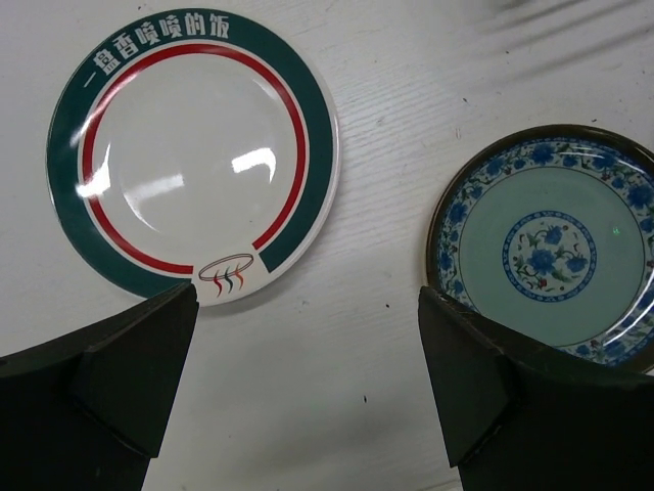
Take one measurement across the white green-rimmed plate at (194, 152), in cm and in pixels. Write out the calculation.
Physical size: about 17.9 cm
Edge pixels: (50, 134), (337, 177)
Size in the image = sqrt((337 - 50)^2 + (177 - 134)^2) = 290 px
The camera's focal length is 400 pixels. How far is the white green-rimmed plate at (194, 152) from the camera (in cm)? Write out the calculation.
Depth = focal length * physical size / size in the image = 400 * 17.9 / 290 = 24.7 cm
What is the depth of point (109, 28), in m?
0.269
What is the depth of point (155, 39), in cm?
24.6
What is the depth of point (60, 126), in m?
0.244
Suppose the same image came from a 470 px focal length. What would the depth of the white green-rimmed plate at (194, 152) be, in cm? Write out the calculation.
Depth = focal length * physical size / size in the image = 470 * 17.9 / 290 = 29.0 cm
